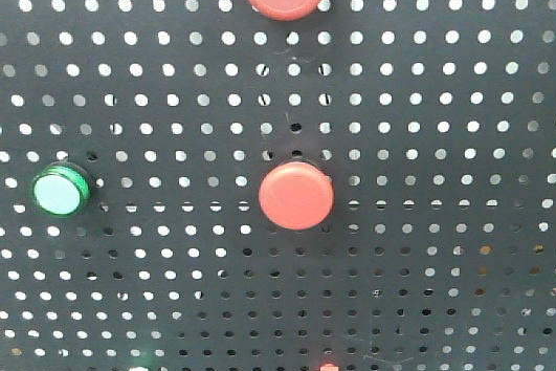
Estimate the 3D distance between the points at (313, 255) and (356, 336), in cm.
7.1
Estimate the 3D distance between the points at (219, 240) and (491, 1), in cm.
19.6
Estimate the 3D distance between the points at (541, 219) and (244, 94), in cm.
18.4
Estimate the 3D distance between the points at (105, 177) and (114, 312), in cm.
9.6
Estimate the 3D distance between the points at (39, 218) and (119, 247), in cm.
4.7
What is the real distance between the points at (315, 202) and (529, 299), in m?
0.159
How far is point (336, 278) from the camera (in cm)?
31.7
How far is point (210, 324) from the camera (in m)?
0.332
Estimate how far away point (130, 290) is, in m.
0.321
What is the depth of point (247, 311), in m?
0.327
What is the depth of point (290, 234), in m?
0.304
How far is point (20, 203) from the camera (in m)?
0.292
